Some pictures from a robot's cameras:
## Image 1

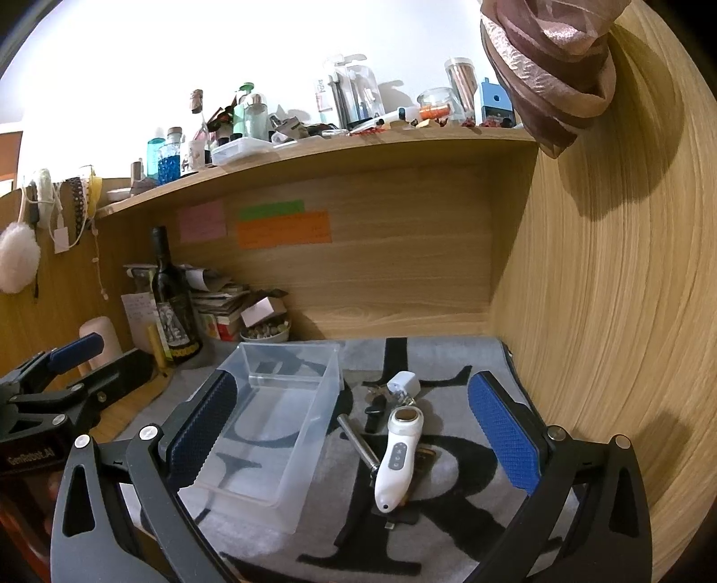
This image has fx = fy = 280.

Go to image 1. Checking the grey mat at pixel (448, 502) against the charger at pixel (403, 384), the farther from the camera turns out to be the charger.
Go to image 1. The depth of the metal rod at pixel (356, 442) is 29.0 cm.
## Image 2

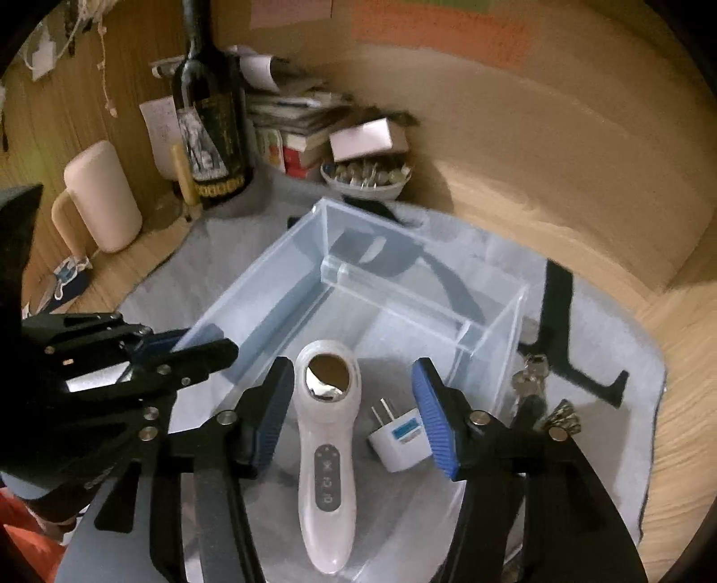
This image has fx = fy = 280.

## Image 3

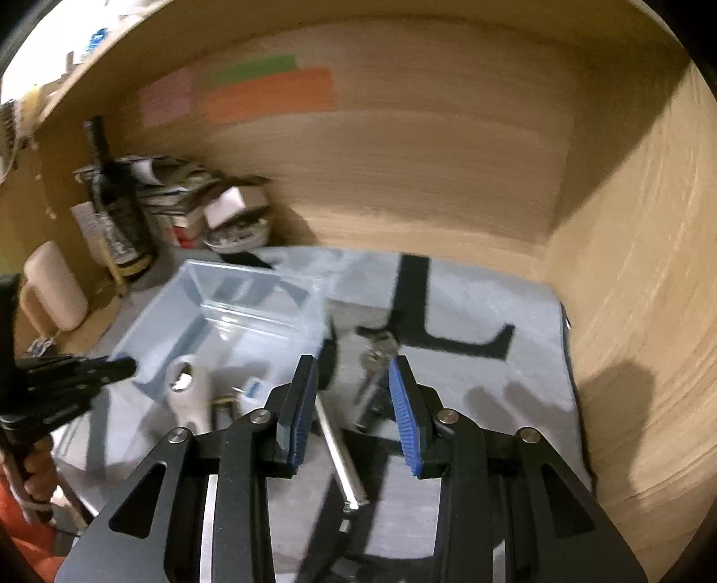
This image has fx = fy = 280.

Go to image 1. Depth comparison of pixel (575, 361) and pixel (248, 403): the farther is pixel (248, 403).
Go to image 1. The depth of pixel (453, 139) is 25.7 cm.
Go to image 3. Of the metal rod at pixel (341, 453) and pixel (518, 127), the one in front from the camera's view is the metal rod at pixel (341, 453).
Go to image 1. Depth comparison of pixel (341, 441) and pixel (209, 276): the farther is pixel (209, 276).
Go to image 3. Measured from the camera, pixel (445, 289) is 32.4 cm away.
